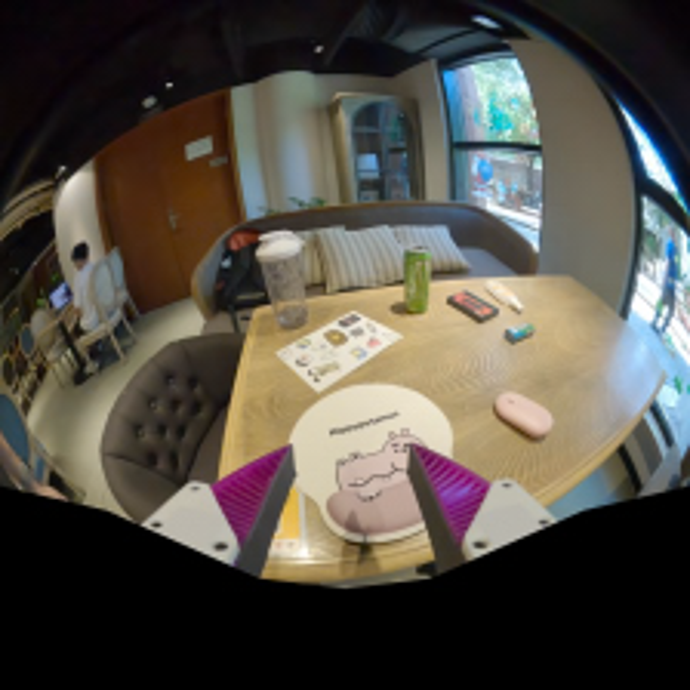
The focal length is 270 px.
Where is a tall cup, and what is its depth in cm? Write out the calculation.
Location: (284, 275)
Endpoints: (267, 280), (304, 279)
Apparent size = √((304 - 267)² + (280 - 279)²) = 37 px
Actual size ≈ 7.7 cm
Depth = focal length · actual size / apparent size = 270 · 7.7 / 37 = 56.2 cm
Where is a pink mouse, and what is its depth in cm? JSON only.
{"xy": [525, 414], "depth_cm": 32.6}
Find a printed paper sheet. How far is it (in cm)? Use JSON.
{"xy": [334, 349], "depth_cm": 53.0}
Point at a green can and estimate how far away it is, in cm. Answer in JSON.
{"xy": [417, 281], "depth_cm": 56.1}
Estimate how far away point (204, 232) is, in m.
2.544
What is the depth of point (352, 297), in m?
0.700
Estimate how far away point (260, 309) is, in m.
0.707
